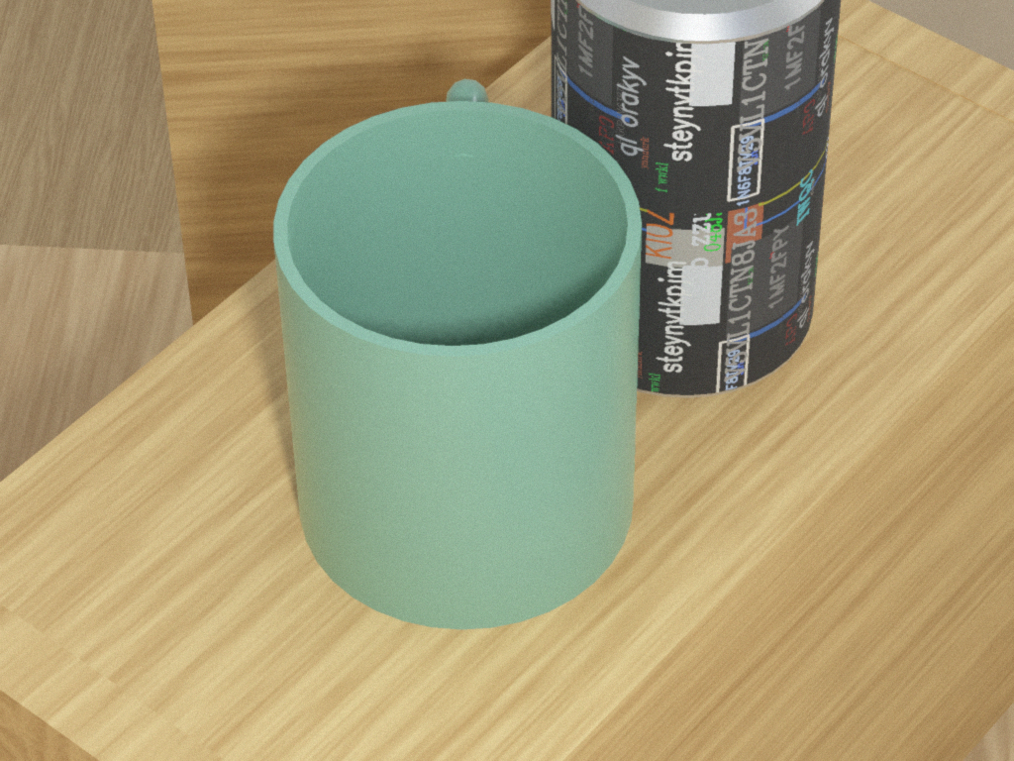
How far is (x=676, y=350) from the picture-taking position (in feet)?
2.37

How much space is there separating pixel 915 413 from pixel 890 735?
0.472 feet

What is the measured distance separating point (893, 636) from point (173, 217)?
154.4 cm

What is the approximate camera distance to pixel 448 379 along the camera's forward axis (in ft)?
2.06

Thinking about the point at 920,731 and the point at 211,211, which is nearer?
the point at 920,731

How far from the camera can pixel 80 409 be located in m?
1.03

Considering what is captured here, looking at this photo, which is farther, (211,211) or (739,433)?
(211,211)

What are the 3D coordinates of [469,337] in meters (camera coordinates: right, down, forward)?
(-0.009, -0.011, 0.731)

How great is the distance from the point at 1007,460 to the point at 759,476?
0.12 meters

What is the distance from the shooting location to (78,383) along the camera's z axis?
103.8cm

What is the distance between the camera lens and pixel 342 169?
0.68 m

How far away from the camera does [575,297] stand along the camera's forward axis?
0.70 meters

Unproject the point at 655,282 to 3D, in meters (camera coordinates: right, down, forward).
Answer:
(0.035, -0.023, 0.707)

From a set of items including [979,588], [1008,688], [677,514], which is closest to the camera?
[677,514]

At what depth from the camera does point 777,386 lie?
74.2 cm

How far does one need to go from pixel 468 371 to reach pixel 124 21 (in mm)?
1882

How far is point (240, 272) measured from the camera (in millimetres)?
951

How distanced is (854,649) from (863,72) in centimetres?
15.9

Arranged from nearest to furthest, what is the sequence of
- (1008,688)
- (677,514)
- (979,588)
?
1. (677,514)
2. (979,588)
3. (1008,688)

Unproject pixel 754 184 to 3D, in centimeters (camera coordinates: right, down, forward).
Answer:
(5.7, -4.5, 68.6)

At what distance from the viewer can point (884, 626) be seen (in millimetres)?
801

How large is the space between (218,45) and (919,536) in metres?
0.26
